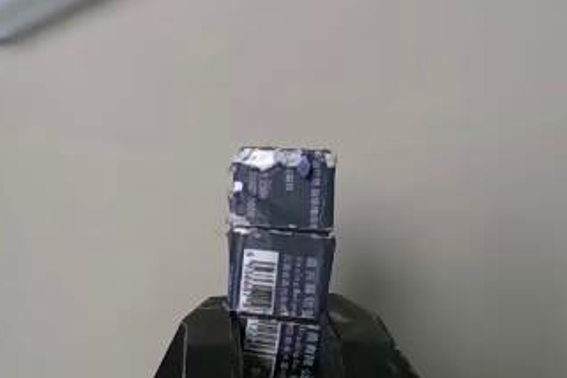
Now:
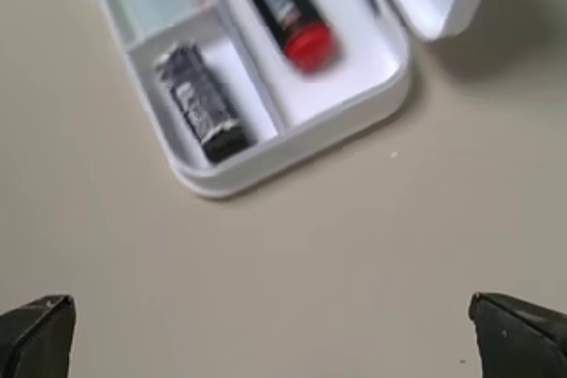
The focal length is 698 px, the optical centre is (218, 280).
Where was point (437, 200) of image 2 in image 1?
[253, 50]
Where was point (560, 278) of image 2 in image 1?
[382, 146]
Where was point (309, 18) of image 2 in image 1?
out of view
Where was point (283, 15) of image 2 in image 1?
out of view
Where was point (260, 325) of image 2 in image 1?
[48, 202]
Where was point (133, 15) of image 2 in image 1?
out of view
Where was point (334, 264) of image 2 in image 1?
[134, 126]
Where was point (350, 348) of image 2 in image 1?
[153, 228]
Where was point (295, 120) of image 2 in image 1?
out of view
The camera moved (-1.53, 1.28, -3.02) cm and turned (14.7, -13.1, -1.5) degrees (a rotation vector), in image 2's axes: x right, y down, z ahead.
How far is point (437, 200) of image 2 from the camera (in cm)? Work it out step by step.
In image 1: (253, 50)
Lens distortion: small
Without the rotation = (253, 50) rotated by (-14.7, 13.1, 1.5) degrees = (416, 236)
Parallax in y = 236 - 200 = 36 px
Pixels from centre = 236 - 280 = -44 px
Depth = (focal length * move down - pixels from centre * move ahead) / parallax = (698 * 1.28 - (-44) * (-3.02)) / 36 = (893.44 - 132.88) / 36 = 760.56 / 36 = 21.1 cm
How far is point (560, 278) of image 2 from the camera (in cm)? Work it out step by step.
In image 1: (382, 146)
Lens distortion: small
Without the rotation = (382, 146) rotated by (-14.7, 13.1, 1.5) degrees = (561, 331)
Parallax in y = 331 - 278 = 53 px
Pixels from centre = 331 - 280 = 51 px
Depth = (focal length * move down - pixels from centre * move ahead) / parallax = (698 * 1.28 - 51 * (-3.02)) / 53 = (893.44 - (-154.02)) / 53 = 1047.46 / 53 = 19.8 cm
